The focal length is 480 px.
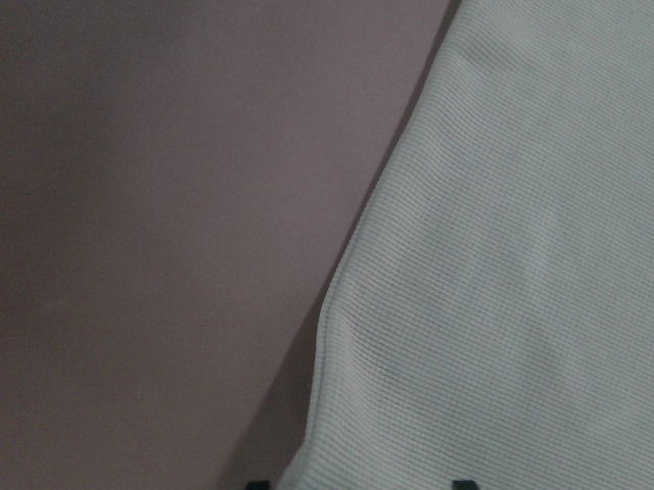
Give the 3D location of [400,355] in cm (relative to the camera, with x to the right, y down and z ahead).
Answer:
(2.6, 3.9, 17.3)

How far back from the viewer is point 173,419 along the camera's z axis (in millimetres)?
159

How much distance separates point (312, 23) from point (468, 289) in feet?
0.386

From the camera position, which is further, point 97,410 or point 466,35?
point 466,35

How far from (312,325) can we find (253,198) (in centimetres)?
5.0

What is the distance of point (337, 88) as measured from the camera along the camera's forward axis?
7.15 inches

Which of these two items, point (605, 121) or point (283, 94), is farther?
point (605, 121)

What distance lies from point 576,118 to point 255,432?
7.09 inches

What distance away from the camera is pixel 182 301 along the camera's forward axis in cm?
16.3

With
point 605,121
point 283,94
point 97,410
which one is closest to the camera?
point 97,410

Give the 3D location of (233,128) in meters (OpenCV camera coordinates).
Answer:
(-0.034, -0.043, 0.172)

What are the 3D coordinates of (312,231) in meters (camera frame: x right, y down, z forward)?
(-0.006, -0.006, 0.175)

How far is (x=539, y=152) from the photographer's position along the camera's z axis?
196 millimetres

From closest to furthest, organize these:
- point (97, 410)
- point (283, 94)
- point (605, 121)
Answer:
point (97, 410) < point (283, 94) < point (605, 121)

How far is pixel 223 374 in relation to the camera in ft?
0.537

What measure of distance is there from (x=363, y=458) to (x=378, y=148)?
11.1 cm

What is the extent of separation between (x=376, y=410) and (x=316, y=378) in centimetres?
2.5

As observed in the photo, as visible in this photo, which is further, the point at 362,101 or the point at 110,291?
the point at 362,101

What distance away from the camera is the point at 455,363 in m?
0.176

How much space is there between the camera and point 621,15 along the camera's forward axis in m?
0.210

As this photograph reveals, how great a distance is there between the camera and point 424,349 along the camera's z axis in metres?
0.175

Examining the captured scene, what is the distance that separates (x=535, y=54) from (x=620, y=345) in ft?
0.412

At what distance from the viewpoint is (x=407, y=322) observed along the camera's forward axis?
0.573 ft
